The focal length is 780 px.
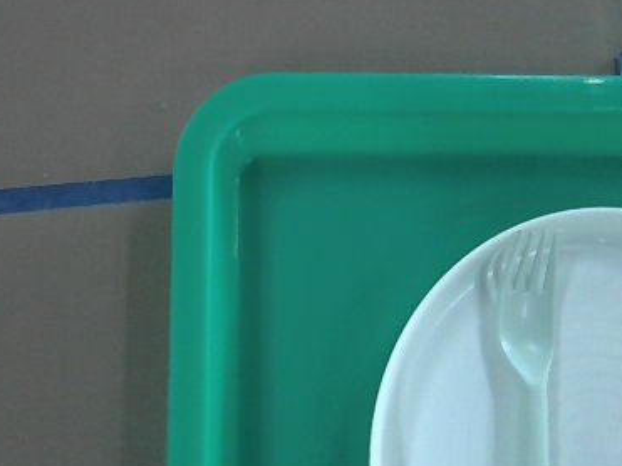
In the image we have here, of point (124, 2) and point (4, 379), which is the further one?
point (124, 2)

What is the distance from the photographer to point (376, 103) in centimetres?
28.2

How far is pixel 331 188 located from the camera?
308mm

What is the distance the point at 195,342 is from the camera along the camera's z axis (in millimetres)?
266

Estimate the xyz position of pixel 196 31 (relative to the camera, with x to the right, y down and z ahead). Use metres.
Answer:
(-0.046, -0.082, 0.311)

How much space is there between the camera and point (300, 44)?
1.035ft

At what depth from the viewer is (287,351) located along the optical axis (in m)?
0.299

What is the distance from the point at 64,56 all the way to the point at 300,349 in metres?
0.148

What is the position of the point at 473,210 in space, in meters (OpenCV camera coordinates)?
(0.065, -0.009, 0.315)

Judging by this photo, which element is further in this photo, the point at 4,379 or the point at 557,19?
the point at 557,19

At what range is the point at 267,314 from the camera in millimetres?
300

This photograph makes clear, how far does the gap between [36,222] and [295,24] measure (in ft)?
0.427

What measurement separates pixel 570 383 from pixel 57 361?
195 millimetres

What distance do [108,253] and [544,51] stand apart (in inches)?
7.76

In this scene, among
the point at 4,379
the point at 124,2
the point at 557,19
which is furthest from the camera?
the point at 557,19

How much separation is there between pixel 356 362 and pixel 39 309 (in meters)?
0.122

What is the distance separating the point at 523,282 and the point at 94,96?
18.2cm

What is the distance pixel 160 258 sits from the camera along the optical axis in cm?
30.0

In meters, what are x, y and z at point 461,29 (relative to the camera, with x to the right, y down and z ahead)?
(0.063, -0.085, 0.325)

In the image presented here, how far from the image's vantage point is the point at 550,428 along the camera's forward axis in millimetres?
303

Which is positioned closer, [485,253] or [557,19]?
[485,253]

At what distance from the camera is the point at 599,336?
310mm

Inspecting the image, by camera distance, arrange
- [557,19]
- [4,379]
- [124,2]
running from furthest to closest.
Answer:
[557,19] > [124,2] > [4,379]
